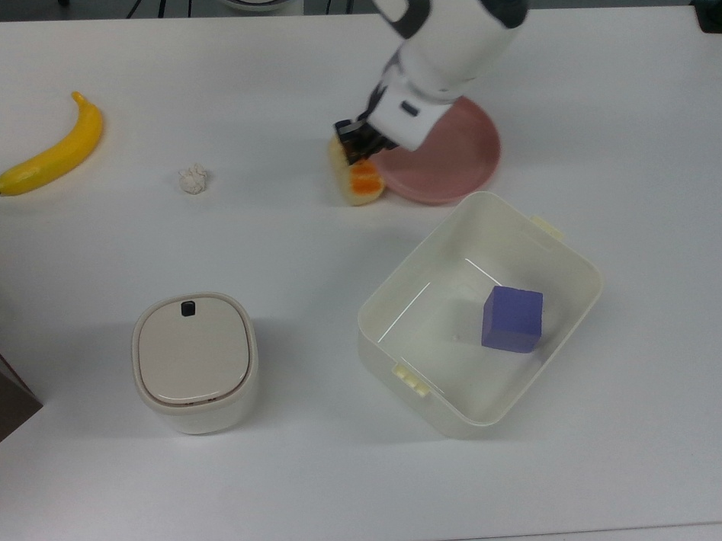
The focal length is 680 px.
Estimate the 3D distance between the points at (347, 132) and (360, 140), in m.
0.049
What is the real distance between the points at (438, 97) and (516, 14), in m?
0.124
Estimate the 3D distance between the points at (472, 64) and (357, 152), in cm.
25.6
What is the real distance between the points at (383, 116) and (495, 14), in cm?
15.7
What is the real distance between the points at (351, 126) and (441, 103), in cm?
13.8
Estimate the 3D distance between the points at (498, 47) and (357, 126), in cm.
22.7
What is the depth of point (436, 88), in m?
0.719
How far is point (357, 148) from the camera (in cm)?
90.5
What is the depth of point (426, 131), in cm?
74.0
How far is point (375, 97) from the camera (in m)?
0.805
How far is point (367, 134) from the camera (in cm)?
85.4
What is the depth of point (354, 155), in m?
0.922
